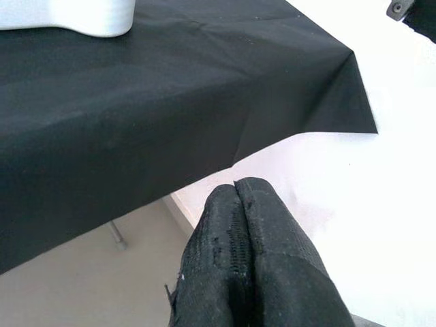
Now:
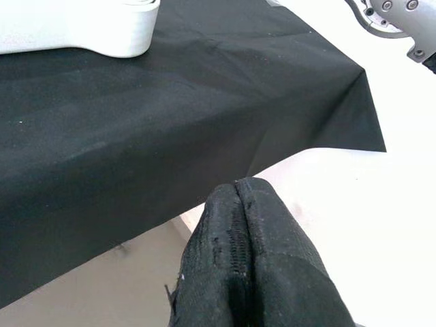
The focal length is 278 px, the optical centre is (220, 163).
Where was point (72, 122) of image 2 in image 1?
[49, 94]
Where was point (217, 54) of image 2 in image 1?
[201, 35]
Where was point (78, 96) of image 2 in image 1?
[56, 70]
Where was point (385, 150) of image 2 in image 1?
[377, 132]
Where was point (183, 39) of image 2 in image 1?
[167, 22]
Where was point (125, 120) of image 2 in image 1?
[103, 93]
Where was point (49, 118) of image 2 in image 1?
[26, 90]
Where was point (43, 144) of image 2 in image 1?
[20, 113]
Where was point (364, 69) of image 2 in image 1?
[352, 51]
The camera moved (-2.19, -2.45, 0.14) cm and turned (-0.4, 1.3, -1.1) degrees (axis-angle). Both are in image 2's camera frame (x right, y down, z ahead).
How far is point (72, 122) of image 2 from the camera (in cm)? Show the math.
Same point in image 1: (49, 94)
Lens distortion: small
Corrected for the turn = (49, 94) rotated by (0.4, -1.3, 1.1) degrees = (41, 88)
Parallax in y = 88 - 122 = -34 px
Pixels from centre = 88 - 163 = -75 px
Depth = (focal length × move down - pixels from centre × move ahead) / parallax = (278 × (-2.45) - (-75) × 0.14) / (-34) = (-681.1 - (-10.5)) / (-34) = -670.6 / (-34) = 19.7 cm
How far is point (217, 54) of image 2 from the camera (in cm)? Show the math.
Same point in image 1: (201, 35)
Lens distortion: small
Corrected for the turn = (201, 35) rotated by (0.4, -1.3, 1.1) degrees = (197, 32)
Parallax in y = 32 - 54 = -22 px
Pixels from centre = 32 - 163 = -131 px
Depth = (focal length × move down - pixels from centre × move ahead) / parallax = (278 × (-2.45) - (-131) × 0.14) / (-22) = (-681.1 - (-18.34)) / (-22) = -662.76 / (-22) = 30.1 cm
